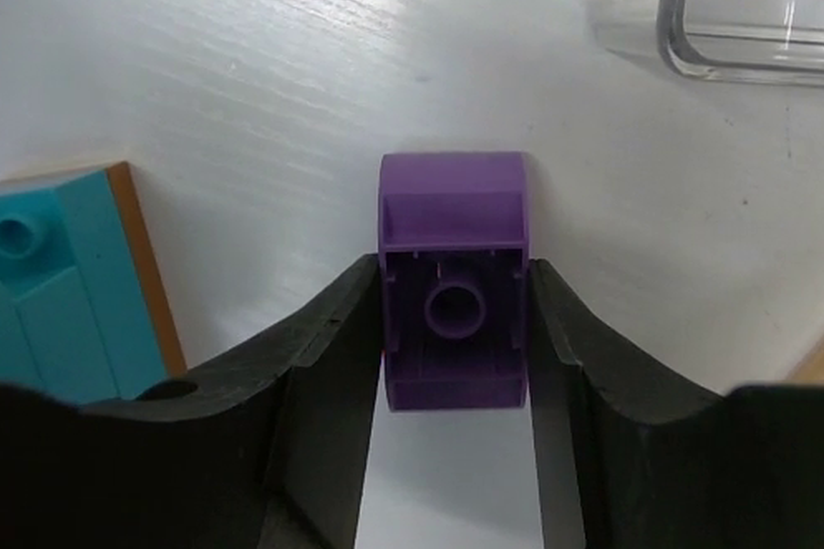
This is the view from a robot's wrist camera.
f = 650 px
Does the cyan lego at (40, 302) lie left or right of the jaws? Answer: Left, as far as I can tell.
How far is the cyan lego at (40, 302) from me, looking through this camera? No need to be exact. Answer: 5 in or so.
